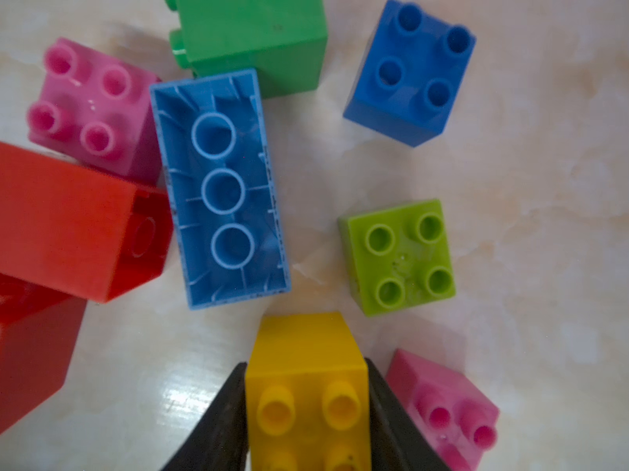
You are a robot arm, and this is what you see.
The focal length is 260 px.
I'd like to know which is nearer the camera: the yellow brick at x=305, y=391 or the point at x=408, y=347.
Answer: Of the yellow brick at x=305, y=391 and the point at x=408, y=347, nearest the camera position is the yellow brick at x=305, y=391.
I need the actual distance from the yellow brick at x=305, y=391 to the point at x=455, y=206, not the on-screen one. I need it in cm.
Answer: Measured in 3D, the distance from the yellow brick at x=305, y=391 to the point at x=455, y=206 is 8.6 cm.
How far away does the point at x=185, y=114 sit from the point where this was shot? I need it in cm.
Answer: The point at x=185, y=114 is at a depth of 8.4 cm.
Distance of the point at x=227, y=369 from the lens? I need it in cm.
Answer: Seen from the camera, the point at x=227, y=369 lies at a depth of 10.7 cm.
Range to the point at x=455, y=206? I need it in cm.
Answer: The distance from the camera to the point at x=455, y=206 comes out to 10.9 cm.
camera to the point at x=296, y=210 distance pls
I need it in cm.
Answer: The distance from the camera to the point at x=296, y=210 comes out to 10.3 cm.
Checking: how far is the point at x=185, y=114 from the point at x=408, y=347? I need it in cm.
Answer: Measured in 3D, the distance from the point at x=185, y=114 to the point at x=408, y=347 is 11.8 cm.
How far away does the point at x=485, y=427 sit from the point where this was shot? I need it in cm.
Answer: In this image, the depth of the point at x=485, y=427 is roughly 9.5 cm.
